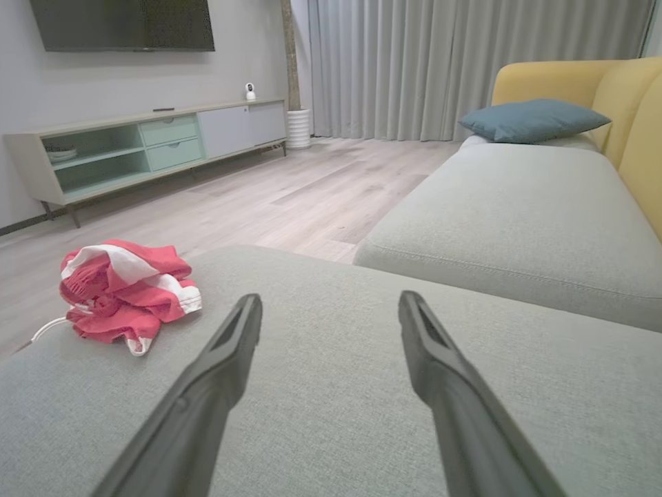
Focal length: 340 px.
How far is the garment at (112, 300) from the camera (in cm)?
44.3
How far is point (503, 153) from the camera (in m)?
1.222
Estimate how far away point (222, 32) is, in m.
2.727
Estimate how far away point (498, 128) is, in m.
1.431
